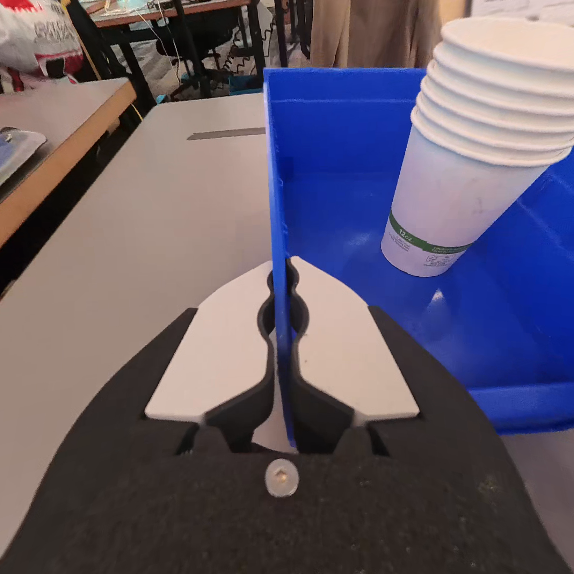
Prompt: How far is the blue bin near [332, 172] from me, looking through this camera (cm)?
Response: I'd say 32.9 cm.

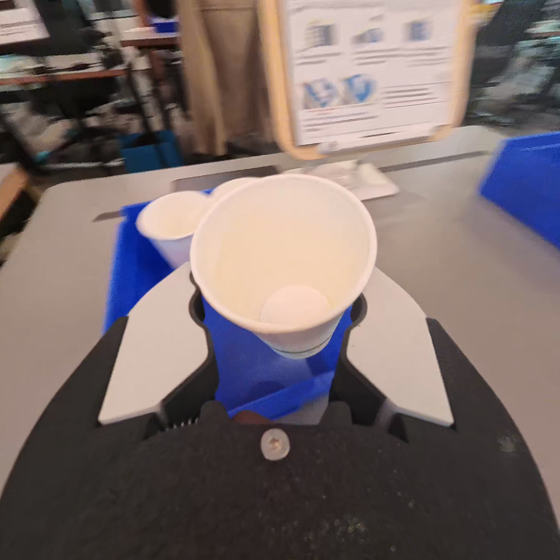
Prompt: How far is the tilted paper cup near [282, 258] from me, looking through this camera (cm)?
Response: I'd say 16.2 cm.

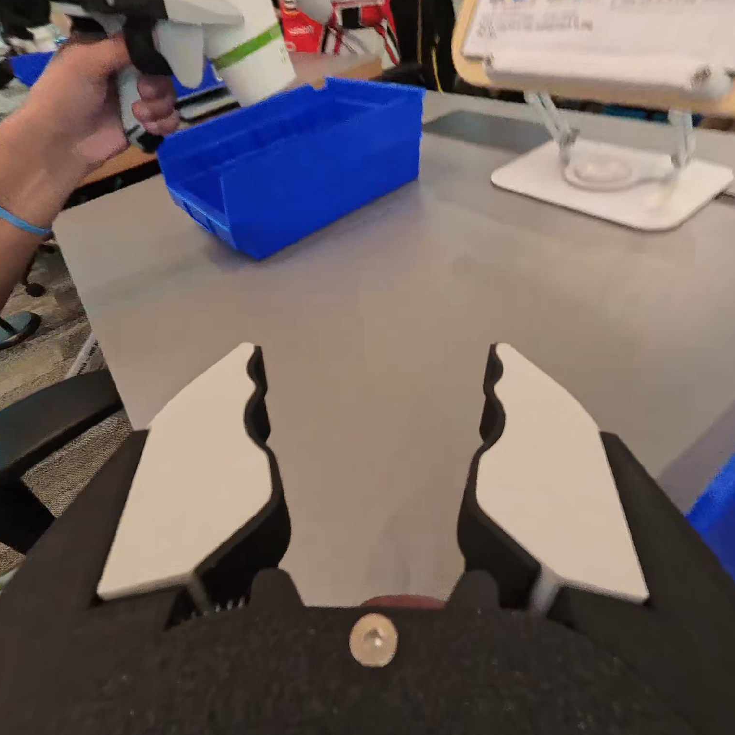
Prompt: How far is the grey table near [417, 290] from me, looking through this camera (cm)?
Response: I'd say 37.8 cm.

